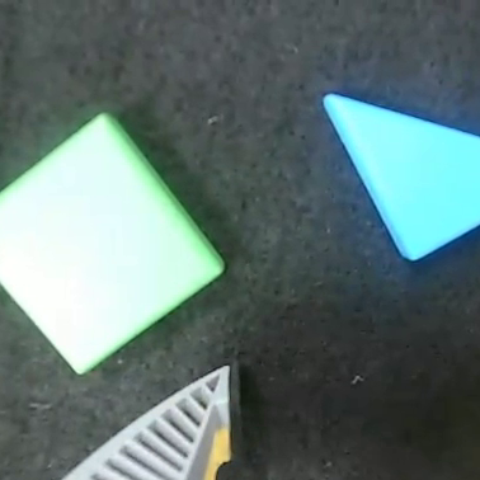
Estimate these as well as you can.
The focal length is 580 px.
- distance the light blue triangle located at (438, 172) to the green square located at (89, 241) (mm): 65
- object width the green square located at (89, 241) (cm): 3.5
